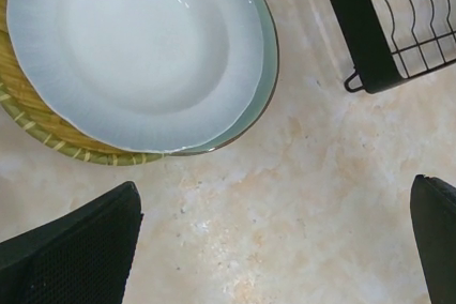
Query: What is the depth gap between the gripper fingertips and the yellowish plate at <2, 71>, along the approach direction only? Use cm.
Result: 13.6 centimetres.
Query: The cream plate at <136, 24> — how far ahead of the fingertips along the approach axis? Use cm.
Result: 20.8 centimetres.
Query: You're trying to reach the cream plate at <136, 24>. Move left or right?
Result: Left.
